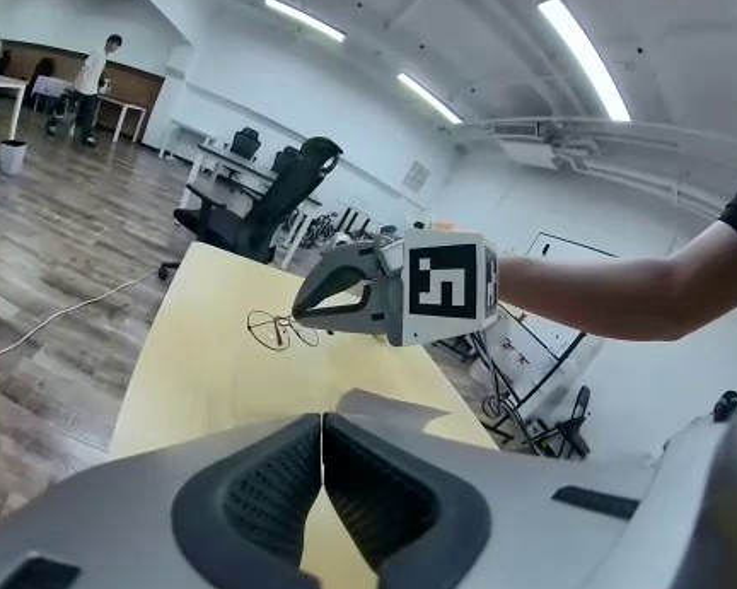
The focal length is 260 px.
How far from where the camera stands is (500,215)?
14.290 feet

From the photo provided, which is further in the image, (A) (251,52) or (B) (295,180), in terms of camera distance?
(A) (251,52)

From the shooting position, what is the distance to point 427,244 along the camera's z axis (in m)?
0.204

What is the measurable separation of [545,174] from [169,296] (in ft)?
17.070

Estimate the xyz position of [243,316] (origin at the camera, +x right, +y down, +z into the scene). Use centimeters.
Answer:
(-19.9, 3.7, 38.0)

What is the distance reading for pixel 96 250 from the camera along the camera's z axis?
43.08 inches

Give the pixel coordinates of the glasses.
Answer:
(273, 330)

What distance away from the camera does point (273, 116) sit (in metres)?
4.127

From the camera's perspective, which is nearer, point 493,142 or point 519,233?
point 519,233

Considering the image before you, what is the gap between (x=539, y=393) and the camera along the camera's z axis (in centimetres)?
269.4

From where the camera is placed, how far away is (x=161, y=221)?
73.08 inches

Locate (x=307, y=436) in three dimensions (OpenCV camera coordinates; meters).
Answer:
(-0.022, 0.057, 0.094)

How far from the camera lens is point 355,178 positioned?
5.190m

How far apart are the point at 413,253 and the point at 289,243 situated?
3179 millimetres

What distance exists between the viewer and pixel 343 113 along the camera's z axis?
452.7cm

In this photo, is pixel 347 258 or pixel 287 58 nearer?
pixel 347 258

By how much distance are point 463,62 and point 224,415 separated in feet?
16.697

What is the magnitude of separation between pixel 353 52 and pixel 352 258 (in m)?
5.698
